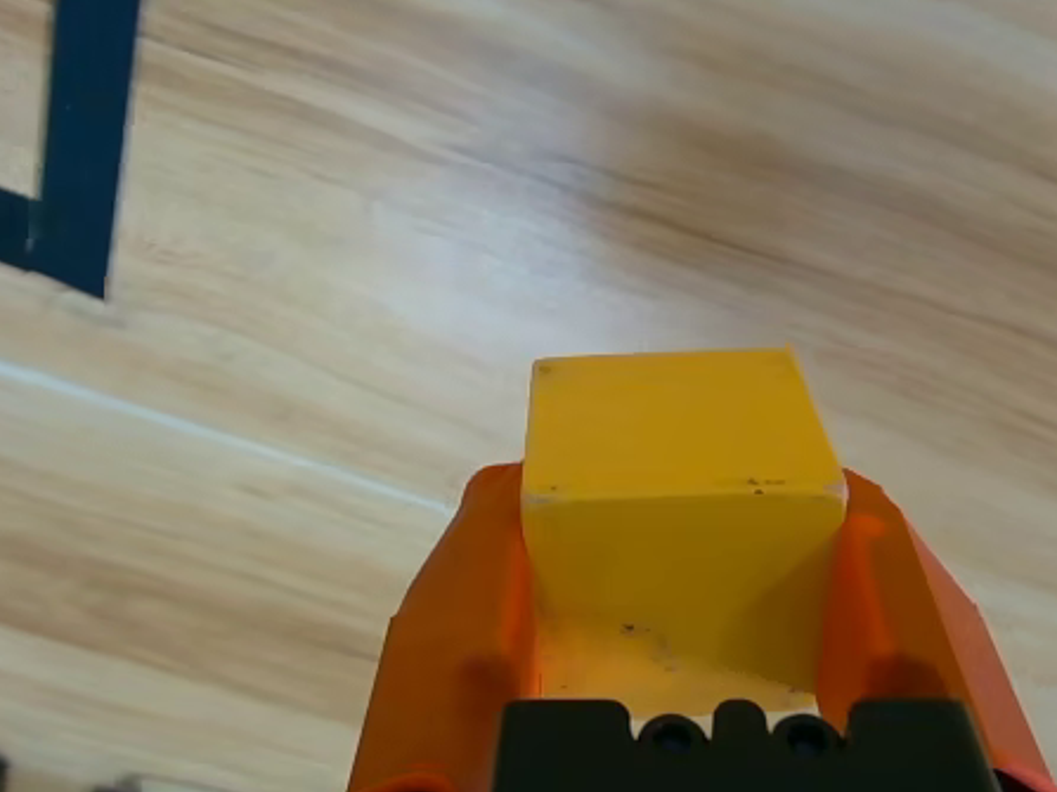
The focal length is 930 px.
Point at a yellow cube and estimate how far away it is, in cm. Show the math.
Position in the image: (684, 481)
Edges: (526, 538), (838, 527)
Apparent size = √((838 − 526)² + (538 − 527)²) = 312 px
Actual size ≈ 4.1 cm
Distance = focal length × actual size ÷ apparent size = 930 × 4.1 ÷ 312 = 12.2 cm
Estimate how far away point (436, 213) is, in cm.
22.7
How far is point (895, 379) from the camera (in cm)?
24.3
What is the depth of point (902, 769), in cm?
7.6
